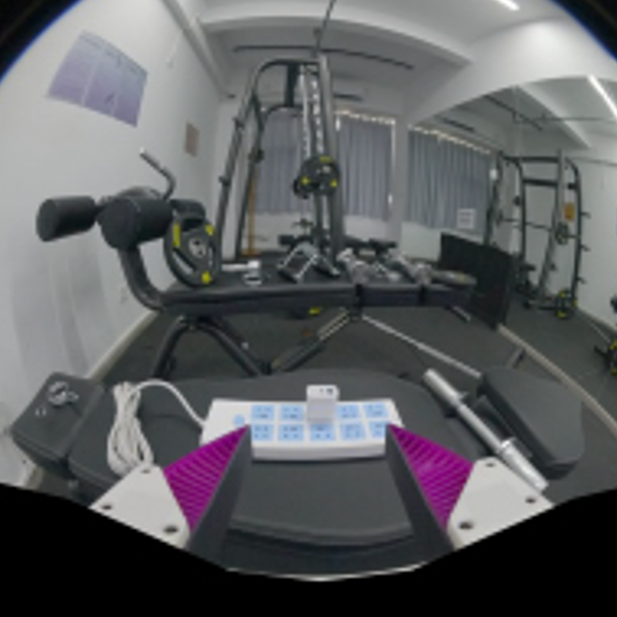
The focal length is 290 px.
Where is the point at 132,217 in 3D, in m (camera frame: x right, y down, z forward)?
(-0.445, -0.235, 0.591)

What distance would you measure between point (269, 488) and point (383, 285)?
777 millimetres

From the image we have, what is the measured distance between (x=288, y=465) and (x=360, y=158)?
15.389ft

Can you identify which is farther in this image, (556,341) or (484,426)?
(556,341)

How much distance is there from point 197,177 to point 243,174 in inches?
40.43

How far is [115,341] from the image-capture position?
1.463 meters

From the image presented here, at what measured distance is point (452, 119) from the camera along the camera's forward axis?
356.4 cm

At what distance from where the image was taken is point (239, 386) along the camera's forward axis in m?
0.501

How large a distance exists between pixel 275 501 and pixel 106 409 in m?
0.363

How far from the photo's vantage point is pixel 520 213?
385.6cm

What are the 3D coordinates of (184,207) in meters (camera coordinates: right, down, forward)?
(-0.472, -0.388, 0.966)

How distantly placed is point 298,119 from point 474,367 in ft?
13.662

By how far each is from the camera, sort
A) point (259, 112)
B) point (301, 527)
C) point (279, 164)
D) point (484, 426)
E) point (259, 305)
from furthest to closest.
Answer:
point (279, 164) > point (259, 112) > point (259, 305) > point (484, 426) > point (301, 527)

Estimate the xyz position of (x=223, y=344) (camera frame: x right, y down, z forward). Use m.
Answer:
(-0.322, 0.133, 1.043)

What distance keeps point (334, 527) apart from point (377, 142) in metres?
4.926

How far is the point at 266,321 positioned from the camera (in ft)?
6.946

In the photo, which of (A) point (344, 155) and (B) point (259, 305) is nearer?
(B) point (259, 305)

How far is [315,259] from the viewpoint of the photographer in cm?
100.1

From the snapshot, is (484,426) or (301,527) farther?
(484,426)

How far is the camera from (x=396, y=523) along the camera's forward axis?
0.839 feet

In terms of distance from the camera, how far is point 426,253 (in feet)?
15.581

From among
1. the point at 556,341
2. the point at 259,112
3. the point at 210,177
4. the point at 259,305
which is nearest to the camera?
the point at 259,305

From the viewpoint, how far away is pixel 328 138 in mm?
1935
